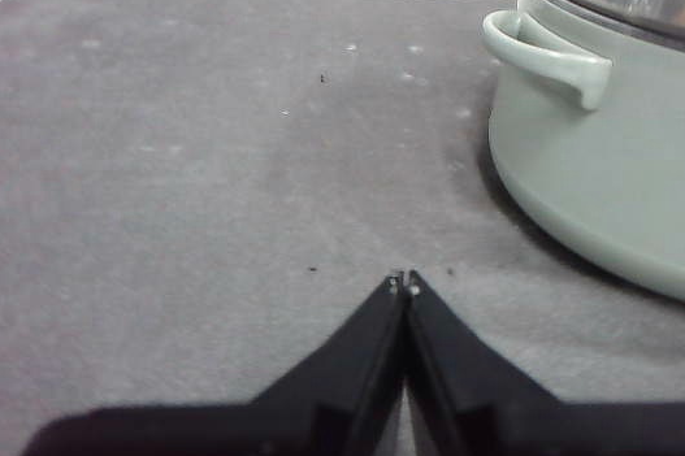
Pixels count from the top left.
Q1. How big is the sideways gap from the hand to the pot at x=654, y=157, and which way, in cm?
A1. 11.0cm right.

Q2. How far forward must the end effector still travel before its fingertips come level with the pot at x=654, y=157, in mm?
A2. That'd be 130mm.

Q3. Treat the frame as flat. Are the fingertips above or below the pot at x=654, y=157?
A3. In the frame, the fingertips are below the pot at x=654, y=157.

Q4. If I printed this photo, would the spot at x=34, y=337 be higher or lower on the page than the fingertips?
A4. The spot at x=34, y=337 is lower in the photo.

